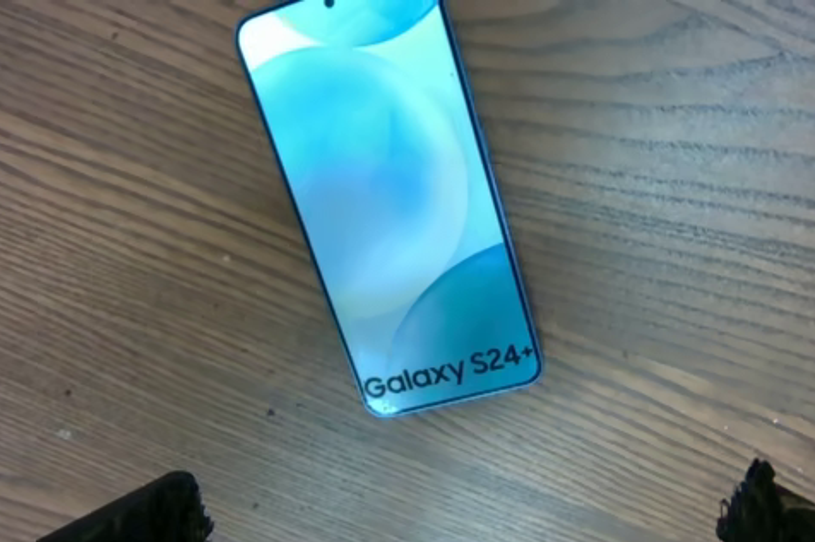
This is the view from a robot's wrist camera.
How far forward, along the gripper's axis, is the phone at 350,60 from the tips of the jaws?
approximately 0.140 meters

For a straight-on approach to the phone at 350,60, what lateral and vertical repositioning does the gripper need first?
left by 0.043 meters, up by 0.065 meters

